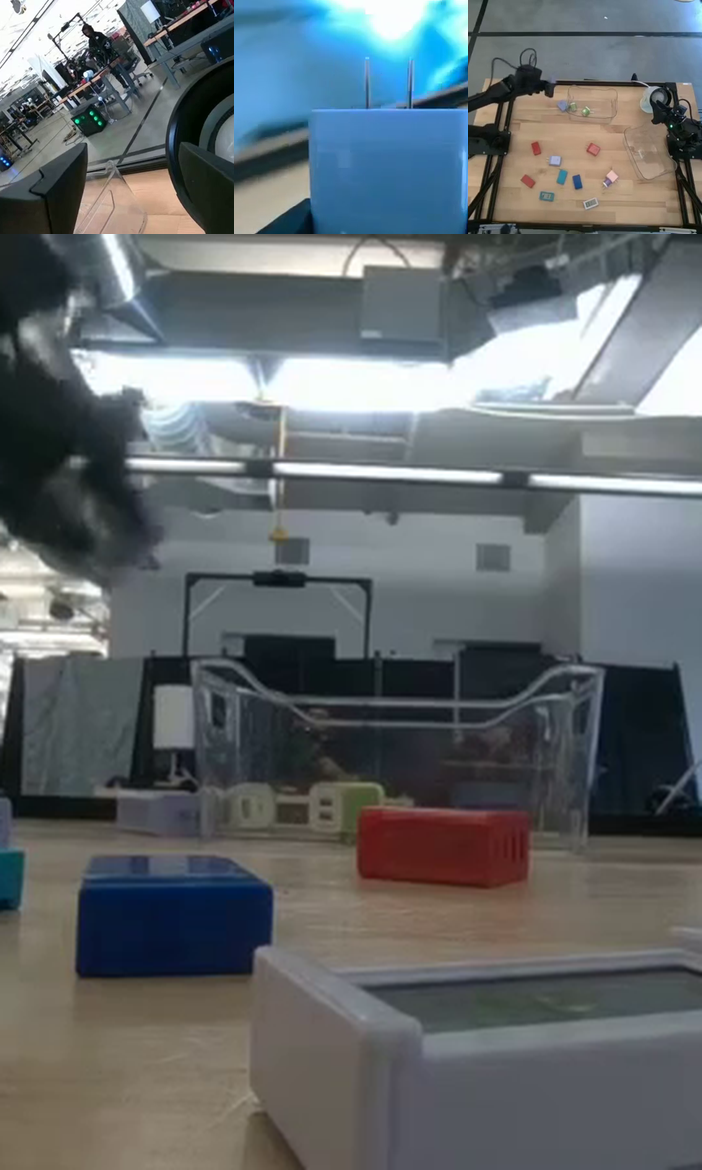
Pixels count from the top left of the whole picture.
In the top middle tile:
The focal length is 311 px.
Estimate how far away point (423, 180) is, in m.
0.09
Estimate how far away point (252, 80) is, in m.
1.49
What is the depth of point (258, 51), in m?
1.60
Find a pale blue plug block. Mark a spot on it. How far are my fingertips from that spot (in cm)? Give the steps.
Where the fingertips would meet: pixel (381, 213), depth ≈ 11.0 cm
Pale blue plug block: pixel (389, 176), depth ≈ 9.0 cm
Ahead = object depth - fingertip depth = 9.0 - 11.0 = -2.0 cm
Right of the fingertips ≈ 0.1 cm
Down from the fingertips ≈ -1.4 cm
Distance = √(ahead² + right² + down²) = √((-2.0)² + 0.1² + (-1.4)²) = 2.4 cm
